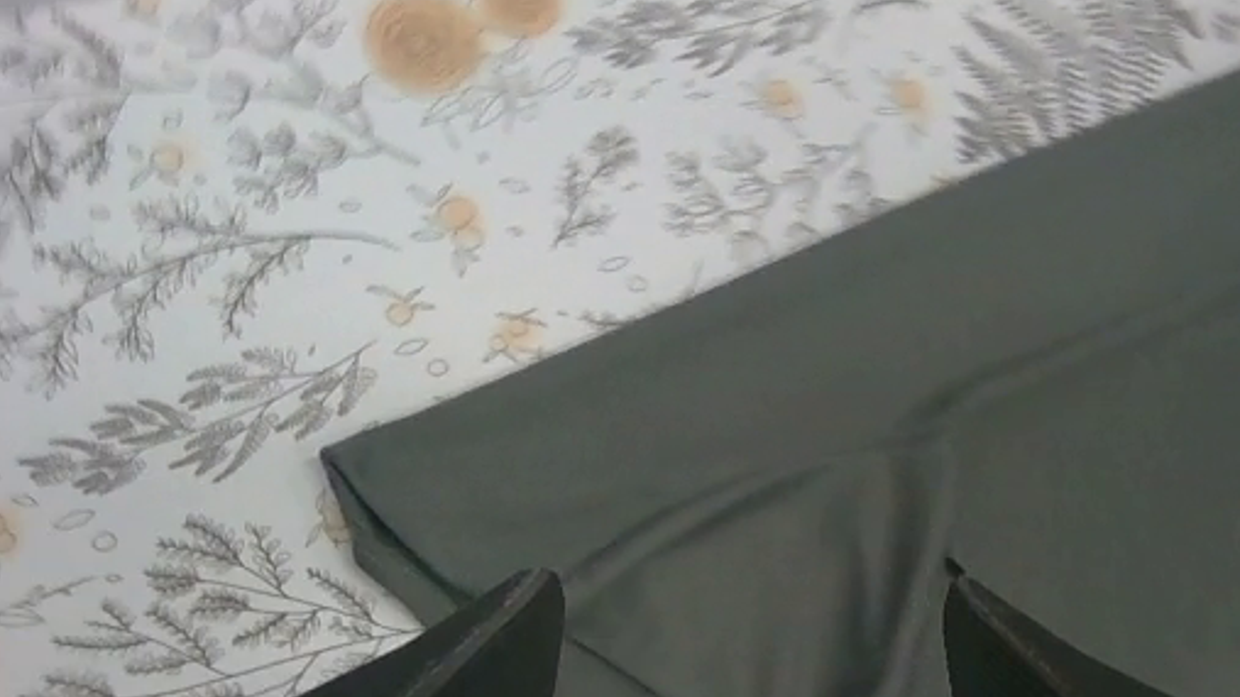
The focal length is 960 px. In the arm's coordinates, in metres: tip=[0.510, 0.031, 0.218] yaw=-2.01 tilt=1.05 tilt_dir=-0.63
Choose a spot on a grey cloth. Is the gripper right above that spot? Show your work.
Grey cloth: at (1199, 372)
Spot straight below the gripper: (575, 603)
Gap right in the picture ≈ 0.276 m
Gap up in the picture ≈ 0.104 m
Picture right, in the arm's axes = (cos(yaw), sin(yaw)) = (cos(-2.01), sin(-2.01)) = (-0.425, -0.905)
Picture up, in the arm's axes = (-sin(yaw), cos(yaw)) = (0.905, -0.425)
Move = gap right * picture right + gap up * picture up = 0.276 * (-0.425, -0.905) + 0.104 * (0.905, -0.425) = (-0.023, -0.294) m
Target = tip + move = (0.510, 0.031) + (-0.023, -0.294) = (0.487, -0.263) m
Length of the move = sqrt((-0.023)^2 + (-0.294)^2) = 0.295 m
Lined up (within 0.02 m)? 0.295 >= 0.02, so no
